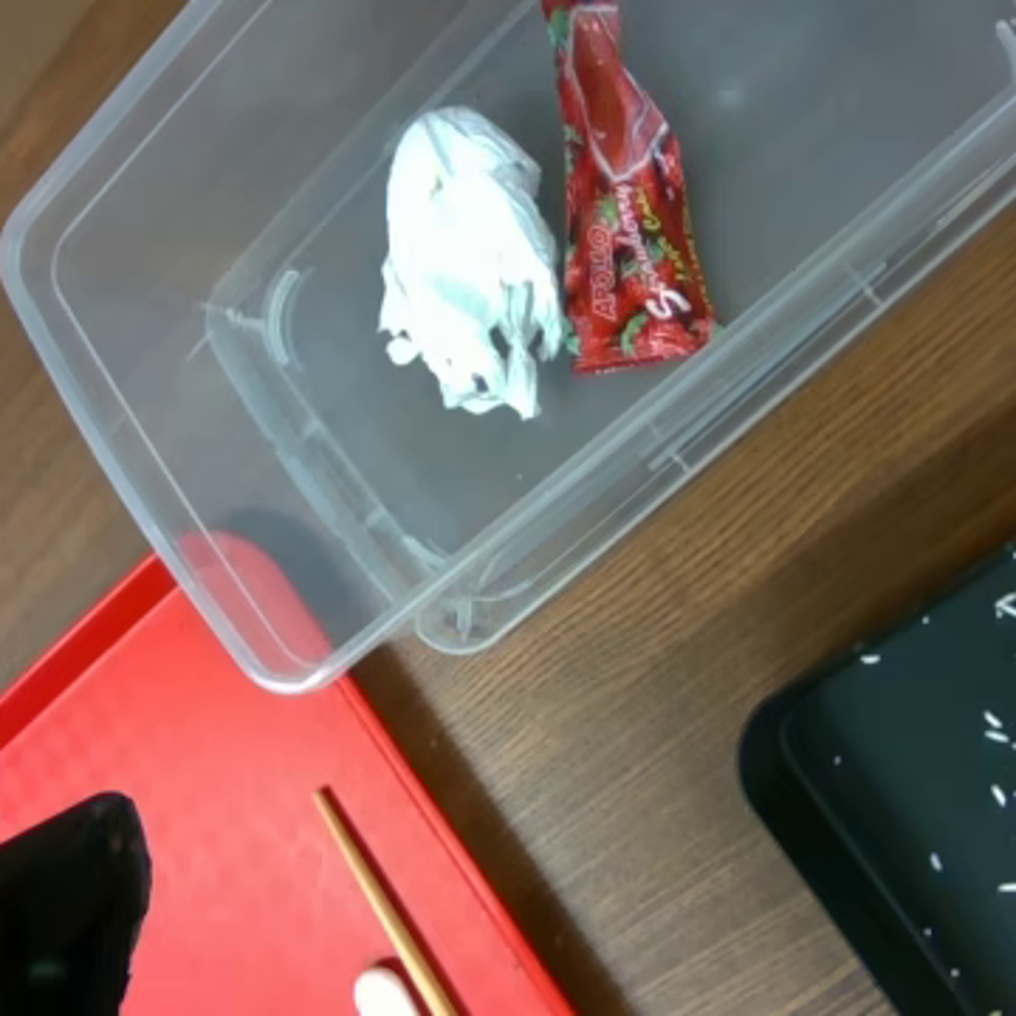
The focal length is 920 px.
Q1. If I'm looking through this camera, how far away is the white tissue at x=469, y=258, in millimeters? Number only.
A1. 319

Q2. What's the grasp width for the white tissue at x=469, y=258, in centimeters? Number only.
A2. 6.2

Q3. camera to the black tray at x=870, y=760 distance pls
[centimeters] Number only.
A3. 30.5

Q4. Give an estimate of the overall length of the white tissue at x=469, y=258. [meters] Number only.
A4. 0.104

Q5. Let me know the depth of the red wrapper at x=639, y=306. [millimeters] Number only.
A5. 311

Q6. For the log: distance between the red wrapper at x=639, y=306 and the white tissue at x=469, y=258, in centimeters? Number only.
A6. 6.2

